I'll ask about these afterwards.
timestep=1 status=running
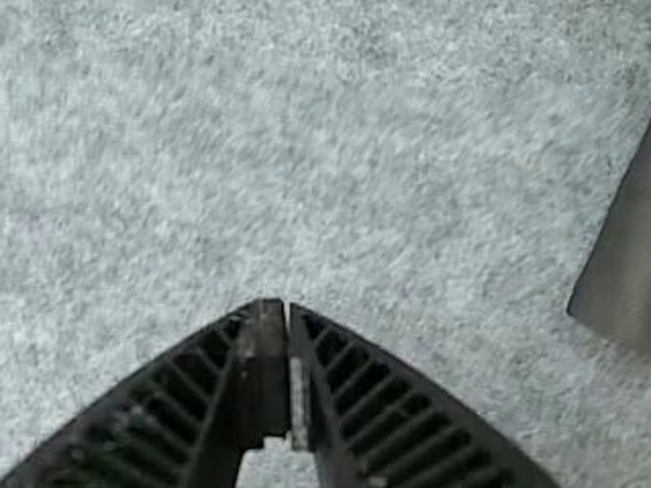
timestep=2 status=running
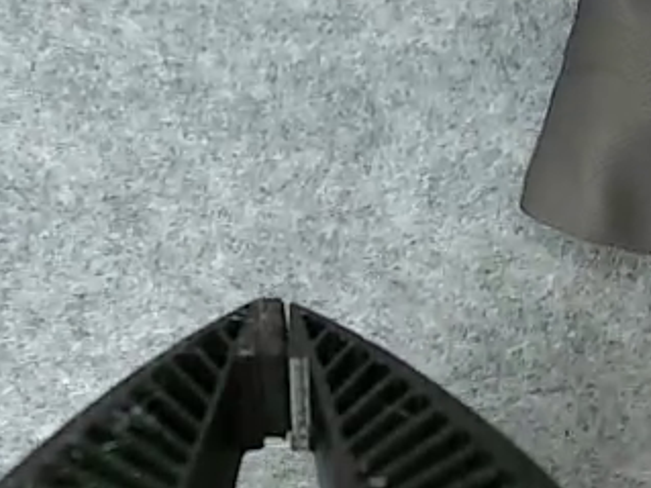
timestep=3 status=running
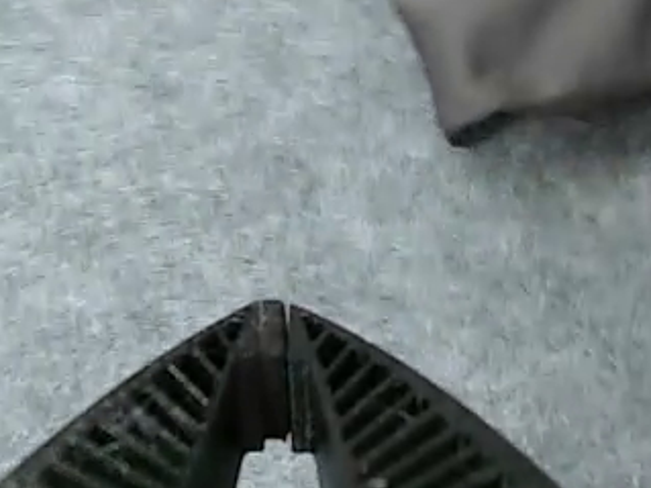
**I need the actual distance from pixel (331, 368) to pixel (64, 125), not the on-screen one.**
Around 19 cm.

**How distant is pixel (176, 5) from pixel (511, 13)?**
Around 10 cm.

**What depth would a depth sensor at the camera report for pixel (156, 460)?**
Around 10 cm.

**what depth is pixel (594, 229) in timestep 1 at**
Around 24 cm.

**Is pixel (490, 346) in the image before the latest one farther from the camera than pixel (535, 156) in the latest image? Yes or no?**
No.

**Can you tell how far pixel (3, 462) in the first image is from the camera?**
Around 26 cm.

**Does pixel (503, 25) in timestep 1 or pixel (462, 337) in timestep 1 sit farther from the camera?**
Pixel (462, 337) in timestep 1.

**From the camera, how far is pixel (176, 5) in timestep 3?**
Around 28 cm.

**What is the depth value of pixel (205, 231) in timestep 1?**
Around 24 cm.

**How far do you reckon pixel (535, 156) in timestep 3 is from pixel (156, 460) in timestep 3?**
Around 20 cm.

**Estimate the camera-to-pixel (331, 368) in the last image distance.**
Around 12 cm.

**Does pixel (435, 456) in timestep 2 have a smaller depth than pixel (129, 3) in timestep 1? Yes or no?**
Yes.

